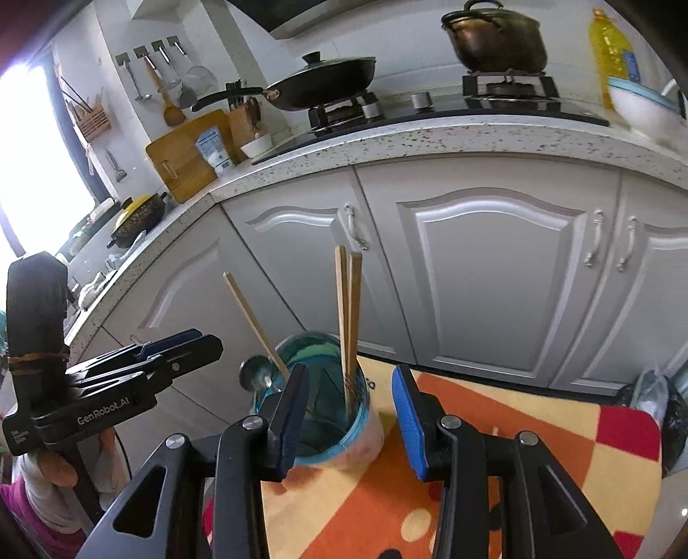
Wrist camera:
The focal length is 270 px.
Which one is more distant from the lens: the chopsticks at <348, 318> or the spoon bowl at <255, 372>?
the spoon bowl

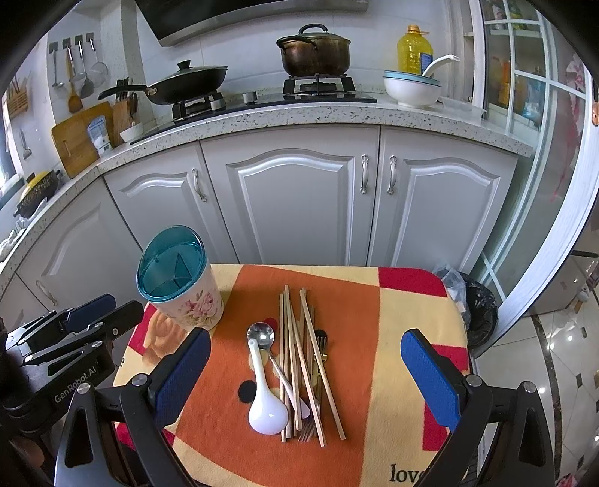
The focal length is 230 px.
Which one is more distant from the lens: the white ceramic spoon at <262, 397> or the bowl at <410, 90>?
the bowl

